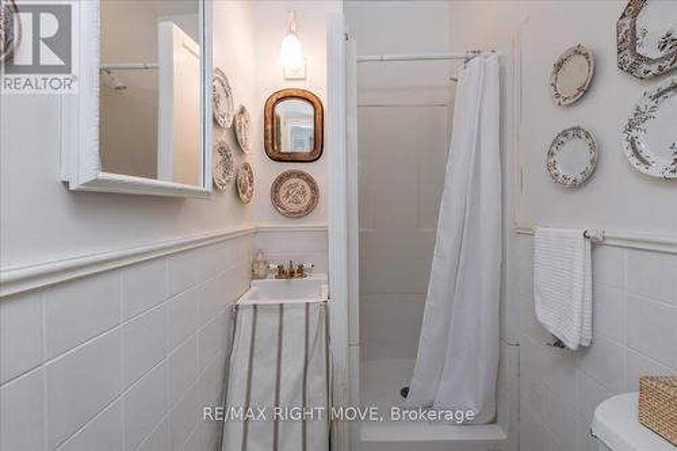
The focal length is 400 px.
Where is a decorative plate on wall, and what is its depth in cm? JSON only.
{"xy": [572, 75], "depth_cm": 153.2}
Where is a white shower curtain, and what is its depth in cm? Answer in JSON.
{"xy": [466, 260], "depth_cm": 204.6}
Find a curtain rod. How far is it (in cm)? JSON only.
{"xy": [424, 56], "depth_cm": 202.7}
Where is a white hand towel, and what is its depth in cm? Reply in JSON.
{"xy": [563, 285], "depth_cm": 149.1}
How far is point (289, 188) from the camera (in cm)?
245.5
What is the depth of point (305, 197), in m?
2.456
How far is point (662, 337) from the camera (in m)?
1.200
